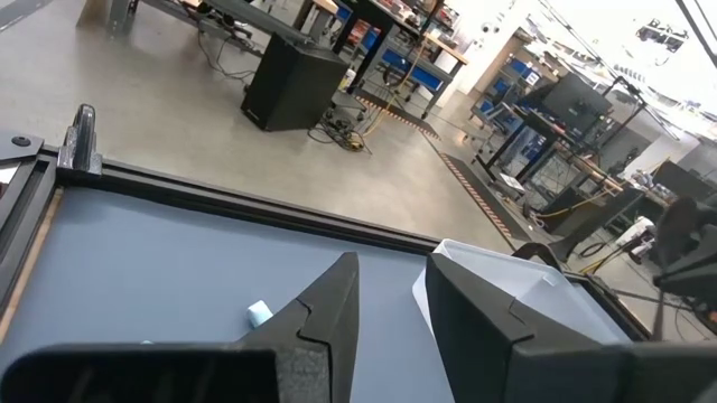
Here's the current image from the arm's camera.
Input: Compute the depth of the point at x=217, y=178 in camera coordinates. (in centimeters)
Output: 175
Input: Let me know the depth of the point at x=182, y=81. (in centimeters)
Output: 226
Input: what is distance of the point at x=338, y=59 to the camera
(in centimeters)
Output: 245
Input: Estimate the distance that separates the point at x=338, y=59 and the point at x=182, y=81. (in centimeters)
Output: 101
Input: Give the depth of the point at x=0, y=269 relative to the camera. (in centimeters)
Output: 20
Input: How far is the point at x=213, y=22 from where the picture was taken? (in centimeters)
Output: 259
